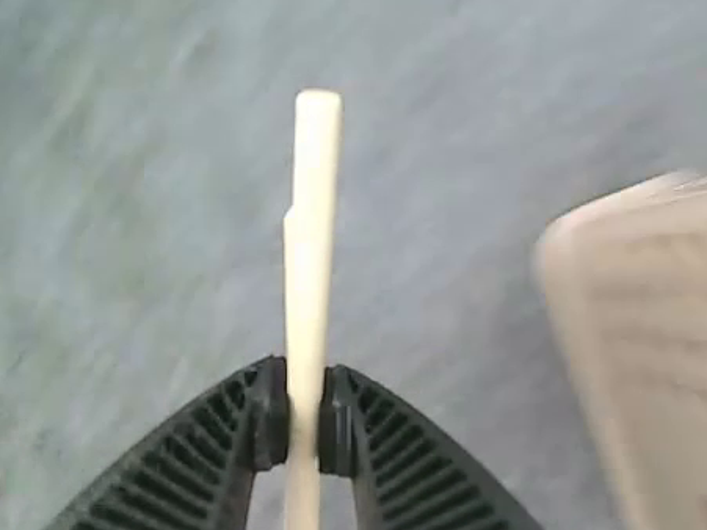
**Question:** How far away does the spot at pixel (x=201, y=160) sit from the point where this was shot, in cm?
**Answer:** Around 25.9 cm.

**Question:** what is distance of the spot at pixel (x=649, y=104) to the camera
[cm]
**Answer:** I'd say 29.0 cm.

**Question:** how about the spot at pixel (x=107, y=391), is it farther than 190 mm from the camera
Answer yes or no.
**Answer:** Yes.

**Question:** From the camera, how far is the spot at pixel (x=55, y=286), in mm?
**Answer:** 250 mm, roughly.

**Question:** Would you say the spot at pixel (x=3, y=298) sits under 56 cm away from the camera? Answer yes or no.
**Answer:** Yes.

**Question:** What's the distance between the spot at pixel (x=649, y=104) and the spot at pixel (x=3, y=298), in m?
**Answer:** Approximately 0.258 m.

